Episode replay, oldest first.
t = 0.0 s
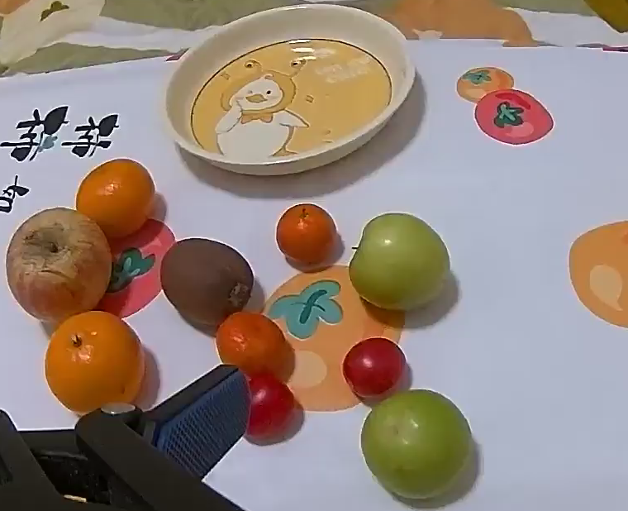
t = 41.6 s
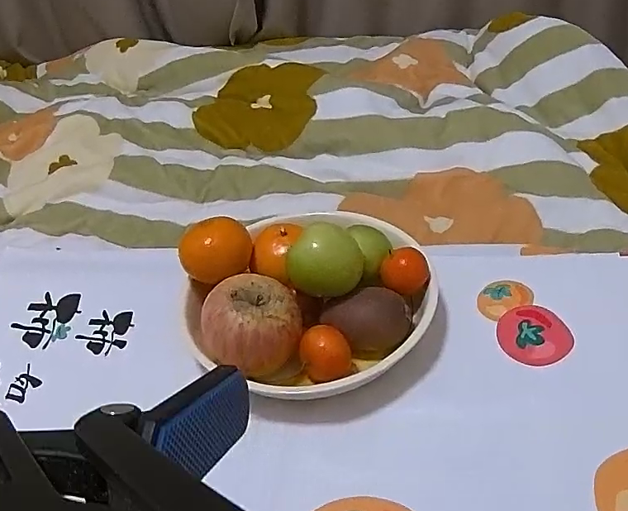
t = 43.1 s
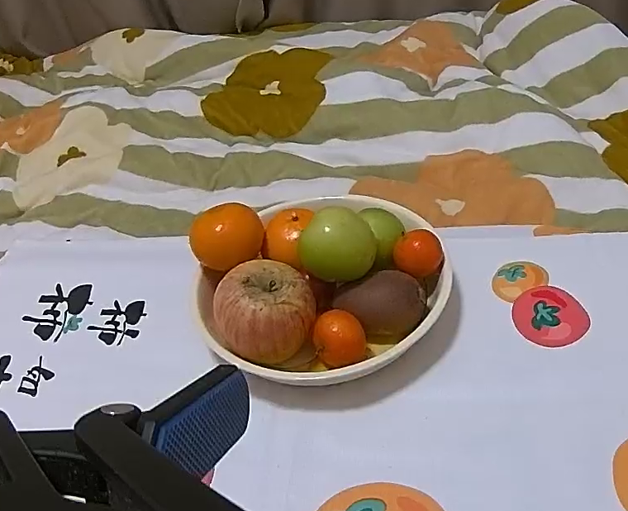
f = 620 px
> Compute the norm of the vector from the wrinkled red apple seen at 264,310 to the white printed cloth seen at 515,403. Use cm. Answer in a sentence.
Taking depth into account, the wrinkled red apple seen at 264,310 and the white printed cloth seen at 515,403 are 17.8 cm apart.
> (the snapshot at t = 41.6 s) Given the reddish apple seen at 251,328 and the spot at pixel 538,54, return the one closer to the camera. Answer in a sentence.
Between the reddish apple seen at 251,328 and the spot at pixel 538,54, the one closer to the camera is the reddish apple seen at 251,328.
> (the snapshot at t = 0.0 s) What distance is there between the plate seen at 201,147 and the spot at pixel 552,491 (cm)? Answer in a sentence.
The spot at pixel 552,491 lies at a distance from the plate seen at 201,147 of about 31.8 cm.
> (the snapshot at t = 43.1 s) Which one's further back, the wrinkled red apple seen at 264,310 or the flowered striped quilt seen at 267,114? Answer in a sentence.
Between the wrinkled red apple seen at 264,310 and the flowered striped quilt seen at 267,114, the one lying at greater depth is the flowered striped quilt.
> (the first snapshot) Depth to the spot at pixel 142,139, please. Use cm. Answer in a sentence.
The camera sees the spot at pixel 142,139 at a depth of 49.5 cm.
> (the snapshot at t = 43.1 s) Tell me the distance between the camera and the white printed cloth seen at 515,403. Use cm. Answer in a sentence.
Along the camera's viewing axis, the white printed cloth seen at 515,403 is 39.0 cm out.
